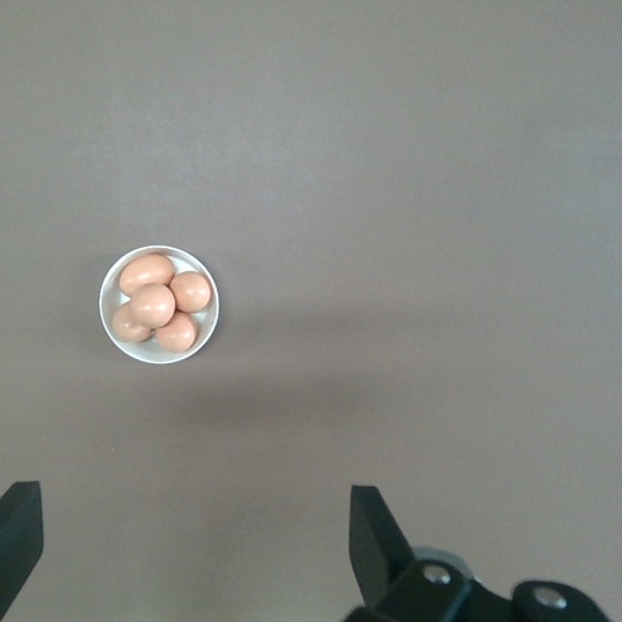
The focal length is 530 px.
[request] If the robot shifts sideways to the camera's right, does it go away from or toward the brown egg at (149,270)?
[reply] away from
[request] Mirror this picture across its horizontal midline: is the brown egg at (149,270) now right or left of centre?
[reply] left
